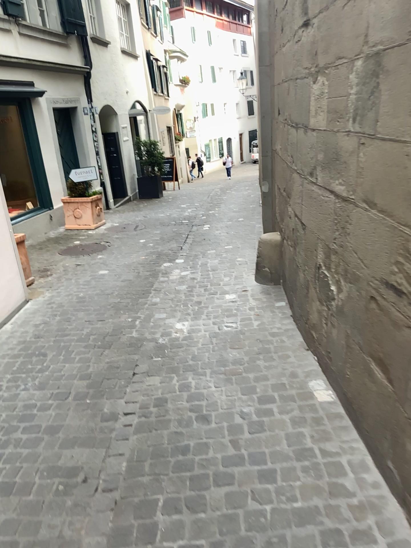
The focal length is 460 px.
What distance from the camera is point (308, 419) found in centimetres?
232

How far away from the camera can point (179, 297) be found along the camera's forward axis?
13.8 feet

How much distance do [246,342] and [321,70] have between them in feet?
5.91

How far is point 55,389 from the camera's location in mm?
2838

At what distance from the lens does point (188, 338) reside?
3.40 metres

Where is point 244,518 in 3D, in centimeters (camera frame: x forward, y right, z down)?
(179, 16, 98)

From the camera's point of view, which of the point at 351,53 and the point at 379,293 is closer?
the point at 379,293

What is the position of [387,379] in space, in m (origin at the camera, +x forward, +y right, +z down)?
(1.81, 0.73, 0.44)

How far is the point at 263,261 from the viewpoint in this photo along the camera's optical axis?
4.44 meters

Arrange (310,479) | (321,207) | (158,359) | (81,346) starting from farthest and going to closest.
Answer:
1. (81,346)
2. (158,359)
3. (321,207)
4. (310,479)

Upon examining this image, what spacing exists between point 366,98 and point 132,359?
7.18 ft

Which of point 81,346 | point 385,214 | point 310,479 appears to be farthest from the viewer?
point 81,346

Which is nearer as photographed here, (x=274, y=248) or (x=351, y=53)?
(x=351, y=53)

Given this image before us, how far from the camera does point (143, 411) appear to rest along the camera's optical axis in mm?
2566

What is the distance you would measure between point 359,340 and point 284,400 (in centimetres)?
66

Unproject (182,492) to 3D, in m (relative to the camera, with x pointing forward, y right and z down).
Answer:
(1.97, -0.10, 0.97)

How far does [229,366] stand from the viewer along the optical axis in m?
2.94

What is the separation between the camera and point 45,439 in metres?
2.40

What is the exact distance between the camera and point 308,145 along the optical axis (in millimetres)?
2781

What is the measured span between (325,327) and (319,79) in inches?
54.4

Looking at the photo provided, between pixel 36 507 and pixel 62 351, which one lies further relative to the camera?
pixel 62 351

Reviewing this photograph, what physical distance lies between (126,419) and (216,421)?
50cm

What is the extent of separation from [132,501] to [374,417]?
3.56 ft
